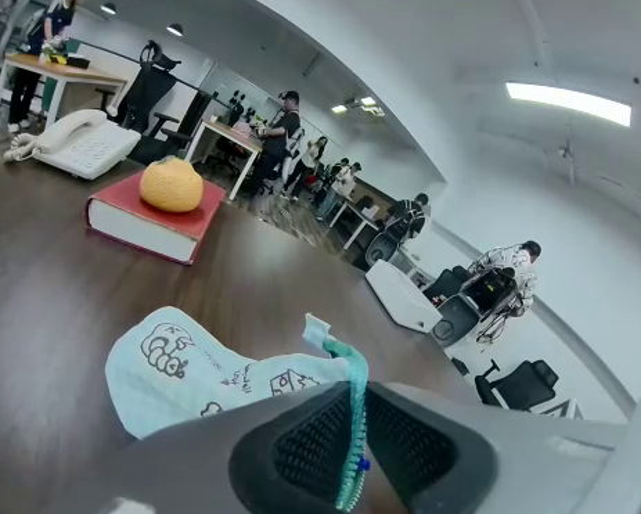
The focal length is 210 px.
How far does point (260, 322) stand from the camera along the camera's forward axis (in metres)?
0.298

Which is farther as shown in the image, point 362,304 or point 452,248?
point 452,248

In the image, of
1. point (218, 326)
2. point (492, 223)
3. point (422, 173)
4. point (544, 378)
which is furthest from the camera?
point (422, 173)

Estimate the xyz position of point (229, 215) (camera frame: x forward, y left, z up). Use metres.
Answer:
(0.537, 0.237, 0.109)

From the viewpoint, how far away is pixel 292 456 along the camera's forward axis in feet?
0.172

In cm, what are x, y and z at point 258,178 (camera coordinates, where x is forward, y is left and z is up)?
(323.1, 98.7, 123.3)

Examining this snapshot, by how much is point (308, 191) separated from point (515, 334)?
17.215 ft

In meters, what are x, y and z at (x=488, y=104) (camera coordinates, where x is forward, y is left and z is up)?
(2.103, -2.274, 2.336)

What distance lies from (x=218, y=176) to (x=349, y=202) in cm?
270.1

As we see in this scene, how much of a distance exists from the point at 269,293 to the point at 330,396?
302 millimetres

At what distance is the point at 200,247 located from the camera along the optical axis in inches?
14.21

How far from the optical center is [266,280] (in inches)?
15.53

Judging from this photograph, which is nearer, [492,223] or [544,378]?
[544,378]

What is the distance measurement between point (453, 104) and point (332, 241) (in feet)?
10.212

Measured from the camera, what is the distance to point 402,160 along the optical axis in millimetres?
4192

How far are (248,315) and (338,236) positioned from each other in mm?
4389

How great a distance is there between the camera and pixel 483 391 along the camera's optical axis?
1.220 meters

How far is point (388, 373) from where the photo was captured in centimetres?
34.7

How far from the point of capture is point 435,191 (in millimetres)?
3301

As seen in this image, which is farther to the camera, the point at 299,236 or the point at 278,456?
the point at 299,236

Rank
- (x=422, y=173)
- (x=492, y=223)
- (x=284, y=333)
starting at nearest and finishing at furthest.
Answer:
1. (x=284, y=333)
2. (x=492, y=223)
3. (x=422, y=173)

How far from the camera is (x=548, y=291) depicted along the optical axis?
1503mm

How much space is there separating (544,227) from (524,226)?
0.276 meters
